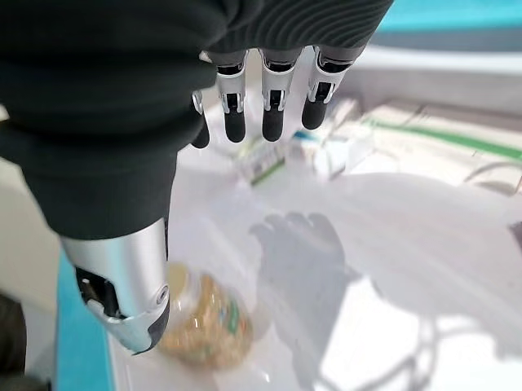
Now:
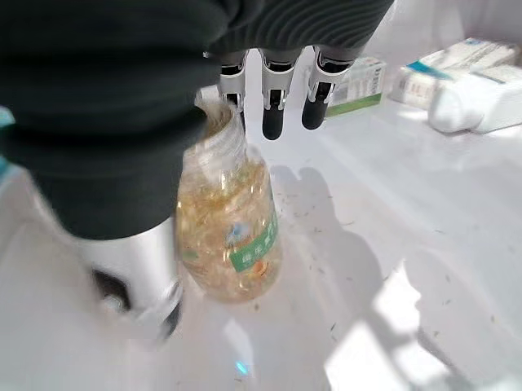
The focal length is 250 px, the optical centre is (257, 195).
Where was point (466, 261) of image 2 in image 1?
[358, 266]
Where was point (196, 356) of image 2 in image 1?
out of view
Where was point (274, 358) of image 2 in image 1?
[272, 377]
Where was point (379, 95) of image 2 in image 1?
[282, 160]
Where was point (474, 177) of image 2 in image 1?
[352, 205]
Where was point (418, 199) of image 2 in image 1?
[325, 233]
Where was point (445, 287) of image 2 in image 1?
[351, 288]
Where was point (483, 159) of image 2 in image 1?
[354, 190]
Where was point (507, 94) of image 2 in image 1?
[352, 146]
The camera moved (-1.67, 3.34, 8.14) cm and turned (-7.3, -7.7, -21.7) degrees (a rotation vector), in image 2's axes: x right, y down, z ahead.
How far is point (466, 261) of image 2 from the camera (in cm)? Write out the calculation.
In image 1: (358, 266)
Lens distortion: small
Without the rotation = (358, 266) rotated by (7.3, 7.7, 21.7) degrees = (365, 275)
Shift in x = 365 - 466 = -101 px
Pixels from centre = 365 - 257 = 108 px
Depth = (focal length * move right - pixels from centre * move ahead) / shift = (250 * (-1.67) - 108 * 8.14) / (-101) = (-417.5 - 879.12) / (-101) = -1296.62 / (-101) = 12.8 cm
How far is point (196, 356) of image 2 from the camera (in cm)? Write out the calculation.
In image 1: out of view, so can't triangulate
Depth by eye ~ 11.9 cm
